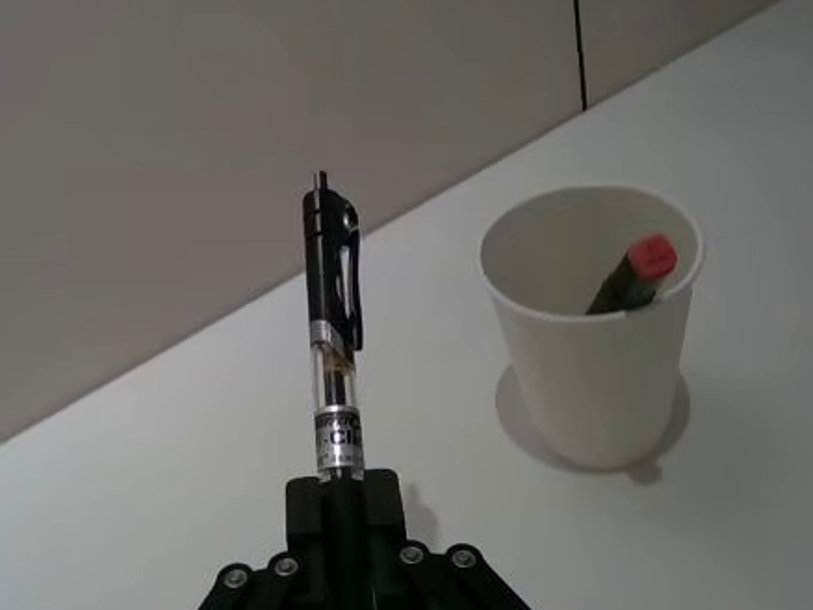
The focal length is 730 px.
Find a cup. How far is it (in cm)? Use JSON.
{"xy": [585, 373], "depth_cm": 29.9}
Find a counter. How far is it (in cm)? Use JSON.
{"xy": [771, 559], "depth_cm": 29.1}
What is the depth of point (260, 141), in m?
0.475
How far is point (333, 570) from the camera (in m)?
0.155
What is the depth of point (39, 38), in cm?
38.3
